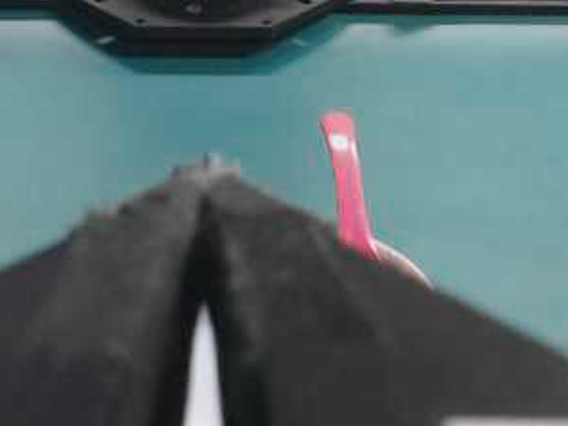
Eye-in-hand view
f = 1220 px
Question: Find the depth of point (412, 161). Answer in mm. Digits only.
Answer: 684

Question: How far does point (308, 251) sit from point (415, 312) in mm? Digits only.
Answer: 14

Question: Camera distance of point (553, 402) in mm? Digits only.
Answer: 72

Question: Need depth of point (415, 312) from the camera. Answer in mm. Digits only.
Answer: 81

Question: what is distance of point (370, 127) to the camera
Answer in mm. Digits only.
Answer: 709

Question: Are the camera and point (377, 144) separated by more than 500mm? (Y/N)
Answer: Y

